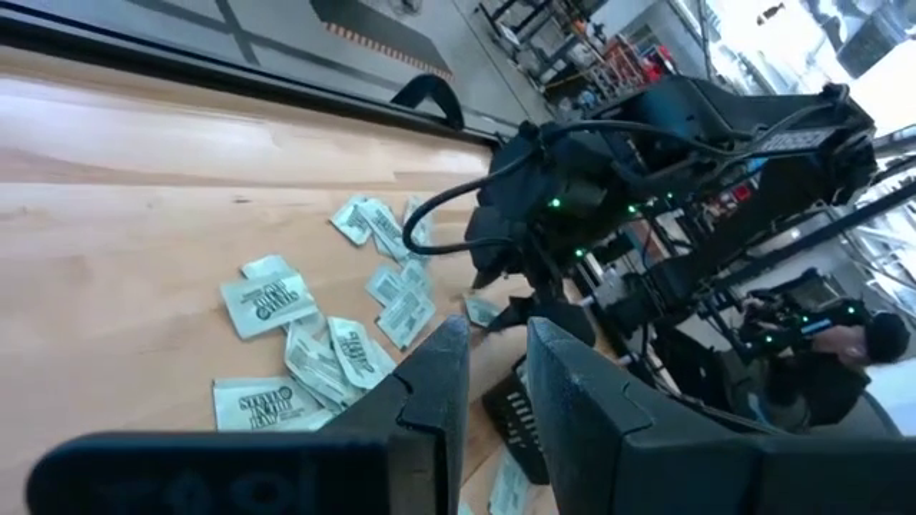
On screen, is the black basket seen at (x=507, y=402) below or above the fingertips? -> below
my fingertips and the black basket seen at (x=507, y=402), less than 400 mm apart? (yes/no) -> yes
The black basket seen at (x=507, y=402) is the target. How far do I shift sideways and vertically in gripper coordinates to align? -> right: 28 mm; down: 194 mm
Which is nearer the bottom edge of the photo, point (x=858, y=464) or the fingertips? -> point (x=858, y=464)
